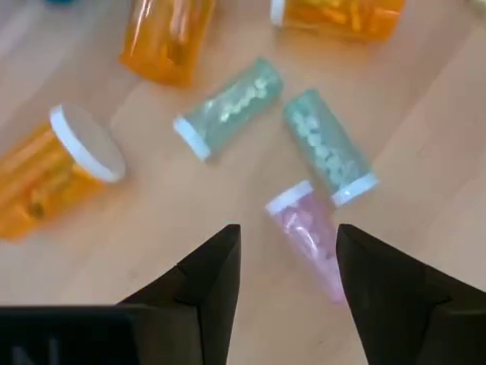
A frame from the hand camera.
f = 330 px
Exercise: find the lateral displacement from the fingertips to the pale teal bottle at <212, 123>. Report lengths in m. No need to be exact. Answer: Left 0.03 m
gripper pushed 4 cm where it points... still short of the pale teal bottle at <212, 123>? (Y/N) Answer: Y
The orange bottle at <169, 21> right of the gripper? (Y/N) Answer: N
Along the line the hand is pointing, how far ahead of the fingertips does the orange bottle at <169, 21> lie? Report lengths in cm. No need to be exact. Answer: 9 cm
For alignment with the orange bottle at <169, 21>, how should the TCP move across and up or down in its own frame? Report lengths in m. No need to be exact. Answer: Left 0.06 m, then up 0.08 m
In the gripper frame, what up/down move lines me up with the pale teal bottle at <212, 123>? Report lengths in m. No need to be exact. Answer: Up 0.03 m
